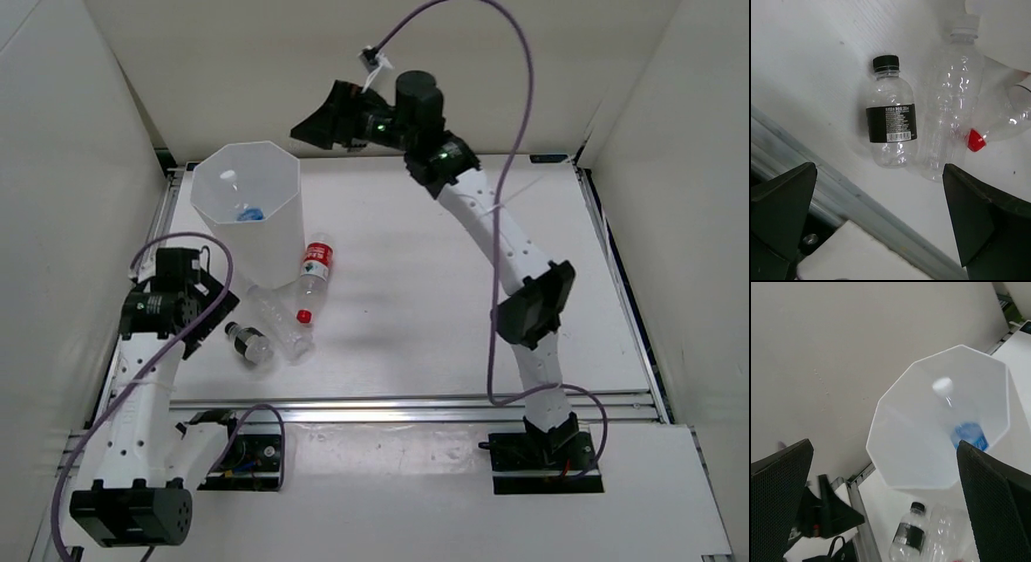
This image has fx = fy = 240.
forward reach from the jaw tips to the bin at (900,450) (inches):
5.1
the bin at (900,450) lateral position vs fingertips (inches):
right: 0.6
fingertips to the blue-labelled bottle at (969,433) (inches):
11.7
